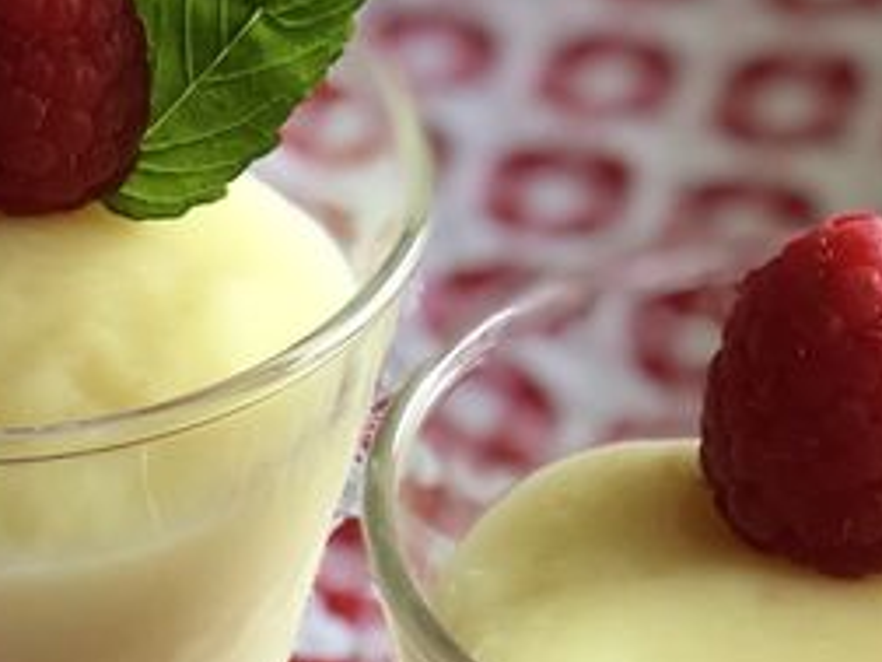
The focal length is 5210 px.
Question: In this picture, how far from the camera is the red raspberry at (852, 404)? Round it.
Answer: Around 38 centimeters.

